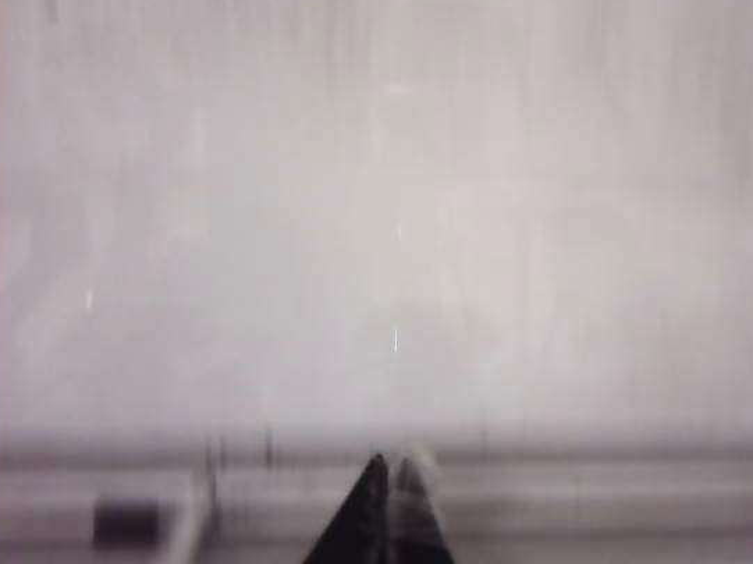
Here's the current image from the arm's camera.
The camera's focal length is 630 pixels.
What planar nudge makes the fingers point straight at the silver-grey ledge at x=617, y=496?
(A) 0.115 m right, 0.217 m down
(B) 0.115 m left, 0.217 m up
(C) 0.115 m right, 0.217 m up
(D) 0.115 m left, 0.217 m down
A

The silver-grey ledge at x=617, y=496: still ahead of the fingertips after they advance 0.4 m in the direction they face?
(A) Yes
(B) No
B

